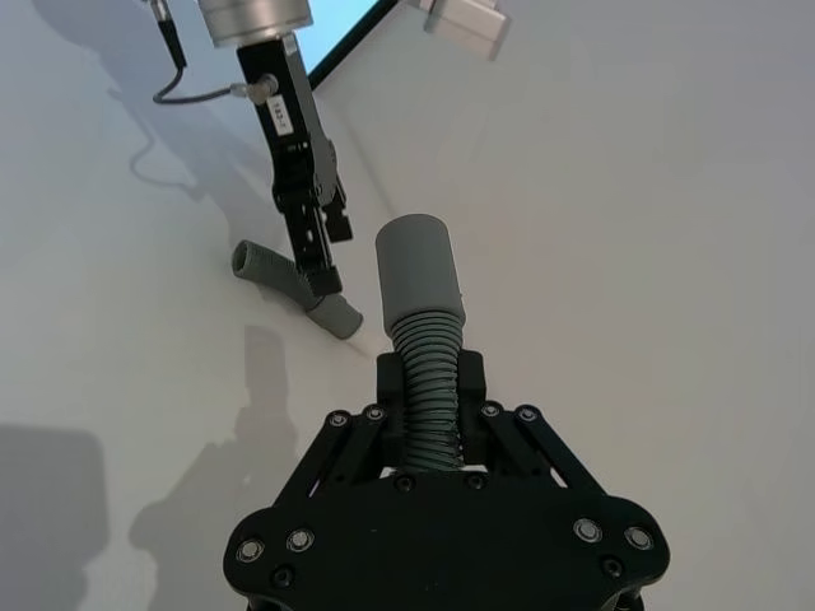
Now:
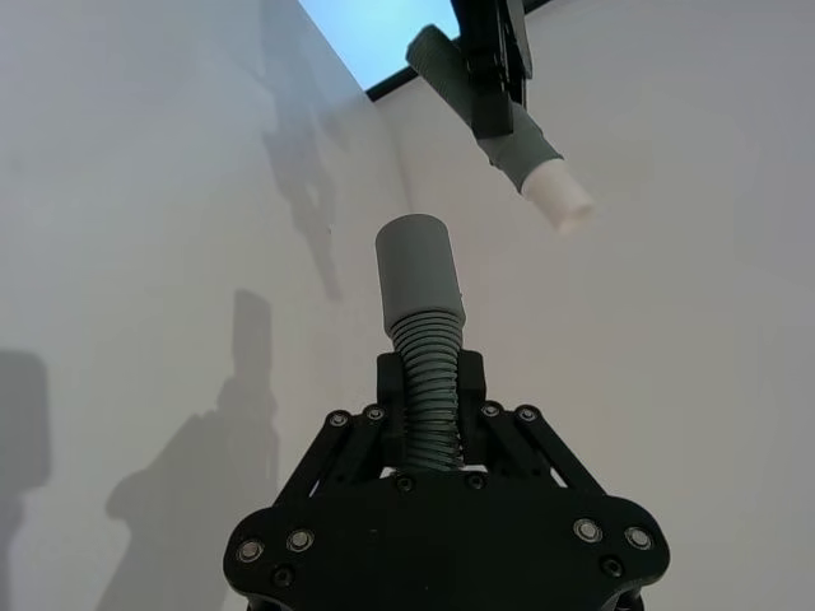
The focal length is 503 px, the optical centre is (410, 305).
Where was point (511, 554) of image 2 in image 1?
on the gripper
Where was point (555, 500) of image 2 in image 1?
on the gripper
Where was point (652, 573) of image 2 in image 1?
on the gripper
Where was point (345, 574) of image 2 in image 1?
on the gripper
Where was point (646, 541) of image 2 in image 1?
on the gripper
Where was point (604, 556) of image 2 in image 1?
on the gripper
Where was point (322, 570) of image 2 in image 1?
on the gripper
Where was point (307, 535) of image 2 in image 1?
on the gripper
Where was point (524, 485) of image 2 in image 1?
on the gripper
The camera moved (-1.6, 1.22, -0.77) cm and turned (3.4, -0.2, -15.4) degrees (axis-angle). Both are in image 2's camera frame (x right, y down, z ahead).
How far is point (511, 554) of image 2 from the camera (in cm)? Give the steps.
In image 1: it moves with the camera, so can't triangulate
Depth by eye ≈ 10.7 cm
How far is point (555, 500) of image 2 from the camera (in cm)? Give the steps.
In image 1: it moves with the camera, so can't triangulate
Depth by eye ≈ 11.7 cm
